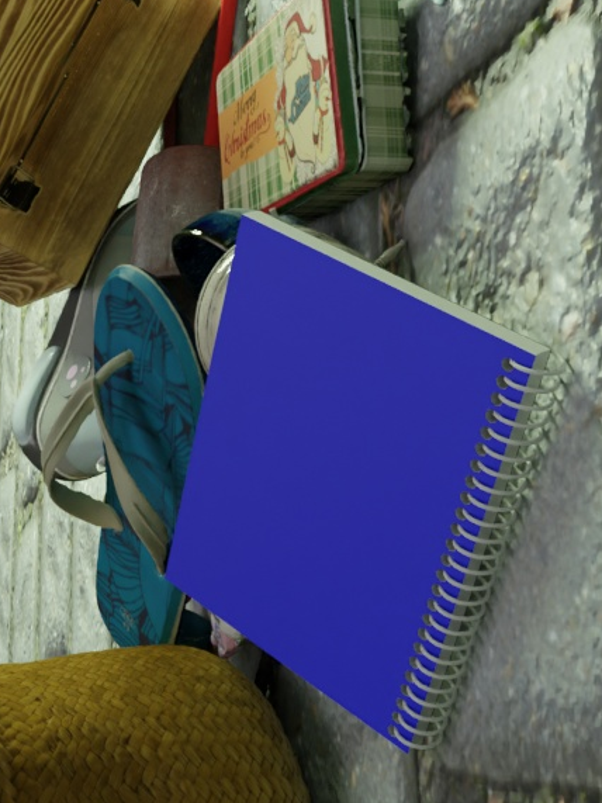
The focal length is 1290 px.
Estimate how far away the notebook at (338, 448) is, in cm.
60.7
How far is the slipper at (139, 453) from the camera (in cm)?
81.6
